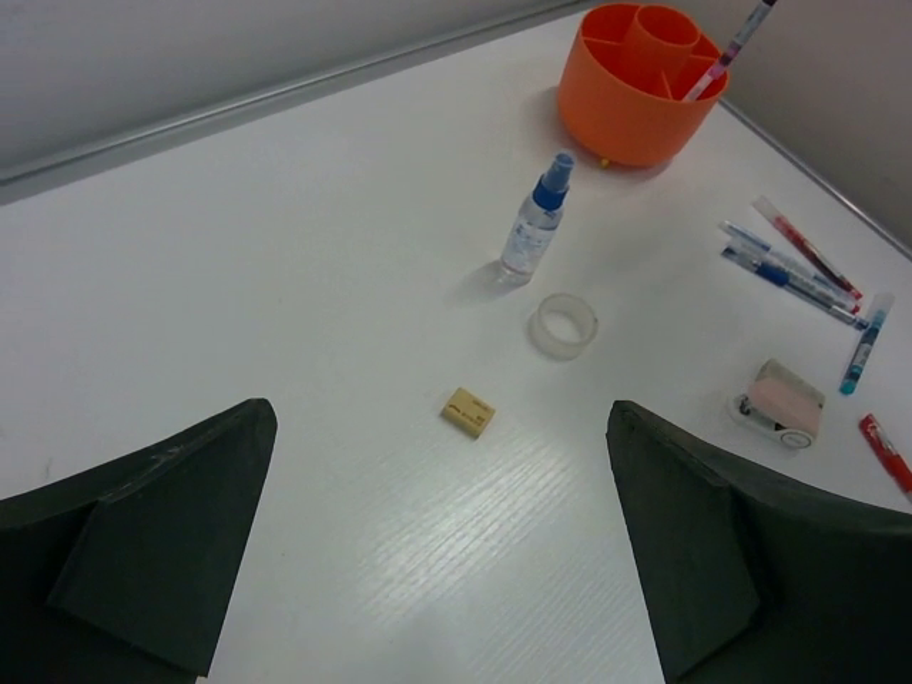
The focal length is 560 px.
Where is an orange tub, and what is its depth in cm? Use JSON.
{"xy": [637, 56], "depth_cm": 49.9}
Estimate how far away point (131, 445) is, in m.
0.354
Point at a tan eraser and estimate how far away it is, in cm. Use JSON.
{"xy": [466, 412], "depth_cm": 39.4}
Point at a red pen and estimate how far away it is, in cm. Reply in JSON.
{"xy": [888, 456], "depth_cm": 44.9}
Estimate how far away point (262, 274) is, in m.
0.432
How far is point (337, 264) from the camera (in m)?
0.448
